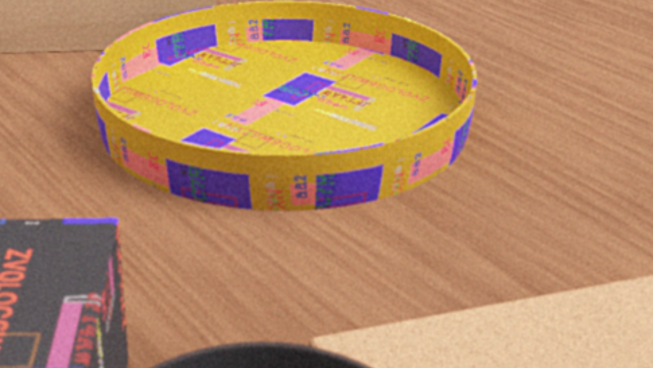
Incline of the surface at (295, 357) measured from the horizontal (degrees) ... 85
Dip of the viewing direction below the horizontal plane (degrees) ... 29
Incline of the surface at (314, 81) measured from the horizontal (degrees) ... 0
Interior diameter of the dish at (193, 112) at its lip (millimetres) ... 140
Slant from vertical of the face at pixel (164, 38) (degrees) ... 3
